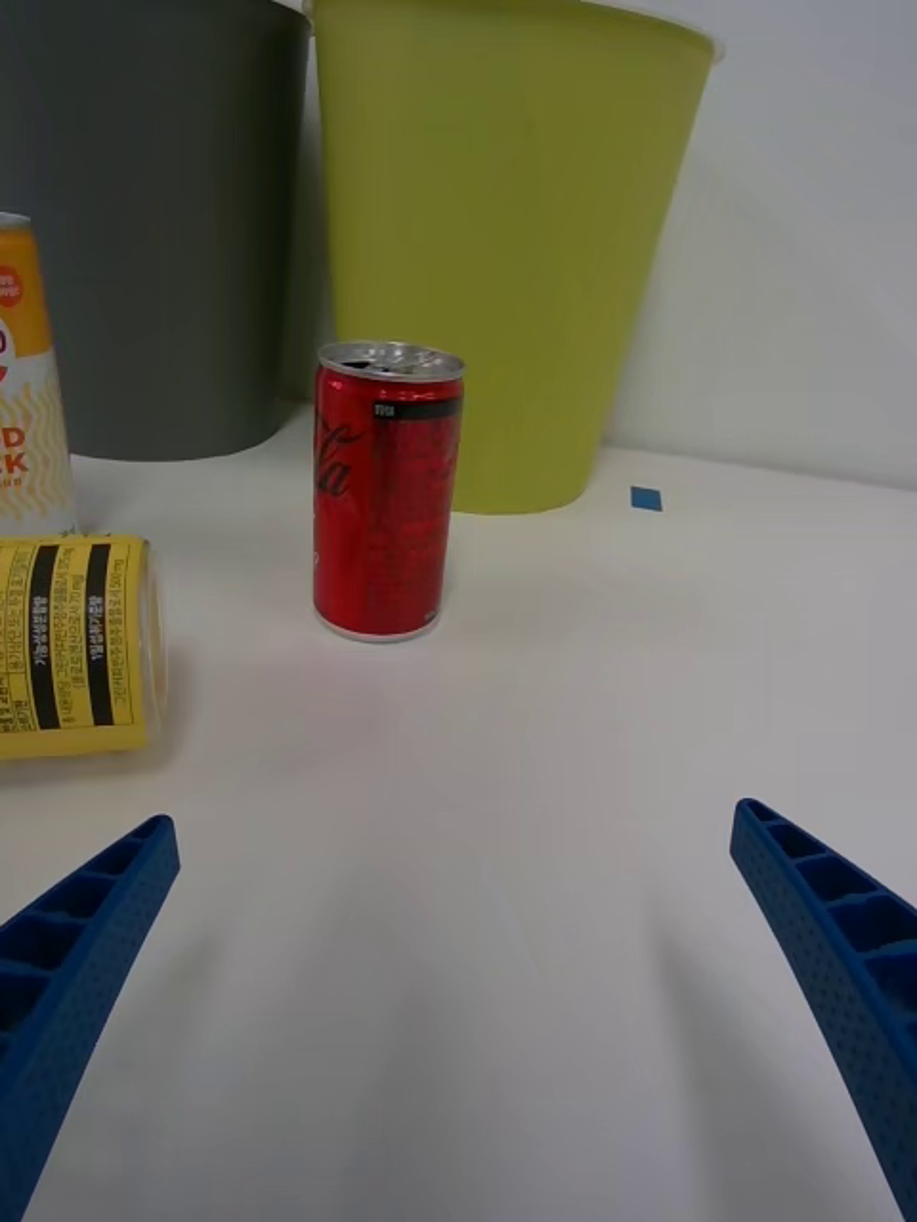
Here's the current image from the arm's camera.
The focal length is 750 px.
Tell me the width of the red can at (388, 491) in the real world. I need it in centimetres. 5.0cm.
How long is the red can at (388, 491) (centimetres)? 11.1cm.
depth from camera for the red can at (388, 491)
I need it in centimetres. 26.2cm.
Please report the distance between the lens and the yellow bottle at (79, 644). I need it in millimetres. 191mm.
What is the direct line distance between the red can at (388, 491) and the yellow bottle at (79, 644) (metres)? 0.113m.
